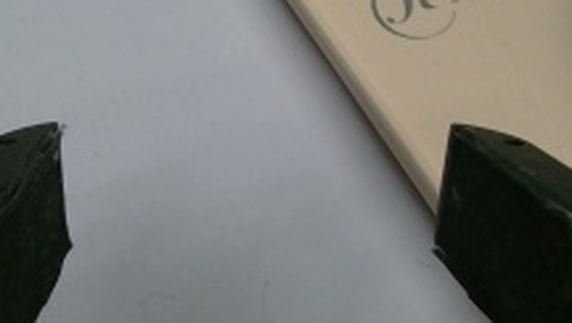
Point to the beige tray, then give the depth in meters.
Answer: x=345, y=43, 0.192m
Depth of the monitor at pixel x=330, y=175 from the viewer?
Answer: I can't tell, because I don't see any monitor.
